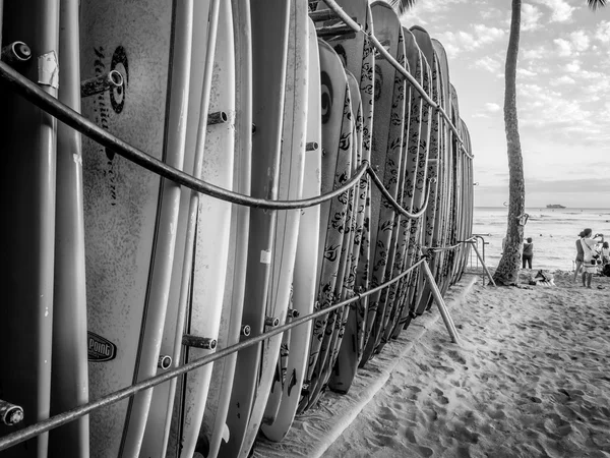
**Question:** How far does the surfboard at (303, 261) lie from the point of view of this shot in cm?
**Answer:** It's 374 cm away.

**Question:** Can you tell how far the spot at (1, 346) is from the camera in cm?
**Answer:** The spot at (1, 346) sits about 248 cm away.

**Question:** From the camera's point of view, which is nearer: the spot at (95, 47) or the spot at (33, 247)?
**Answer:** The spot at (33, 247) is nearer the lens.

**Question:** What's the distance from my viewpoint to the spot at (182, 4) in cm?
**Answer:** The spot at (182, 4) sits about 281 cm away.

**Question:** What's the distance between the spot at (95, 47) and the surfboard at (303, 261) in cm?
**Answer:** Somewhere around 190 cm.

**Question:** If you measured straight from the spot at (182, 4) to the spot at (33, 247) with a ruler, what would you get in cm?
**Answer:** Just about 148 cm.

